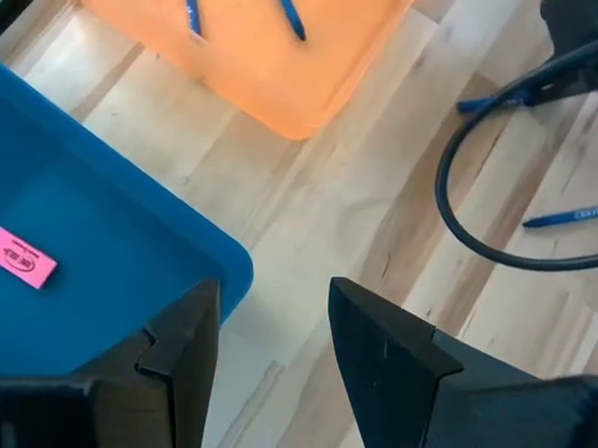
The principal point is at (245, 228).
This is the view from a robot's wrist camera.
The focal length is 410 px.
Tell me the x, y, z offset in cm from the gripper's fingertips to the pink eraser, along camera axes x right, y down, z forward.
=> -16.9, -0.4, 16.1
